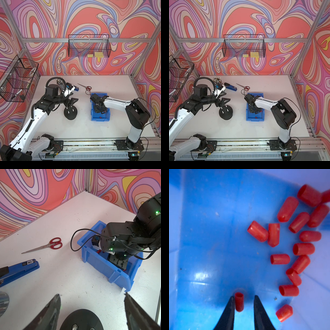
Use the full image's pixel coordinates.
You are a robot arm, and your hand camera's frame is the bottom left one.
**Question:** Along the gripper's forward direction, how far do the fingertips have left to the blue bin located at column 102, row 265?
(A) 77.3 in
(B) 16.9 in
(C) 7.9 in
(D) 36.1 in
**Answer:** C

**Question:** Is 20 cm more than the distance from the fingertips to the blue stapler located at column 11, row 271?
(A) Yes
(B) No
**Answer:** B

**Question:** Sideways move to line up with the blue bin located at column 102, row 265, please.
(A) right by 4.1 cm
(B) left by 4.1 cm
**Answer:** A

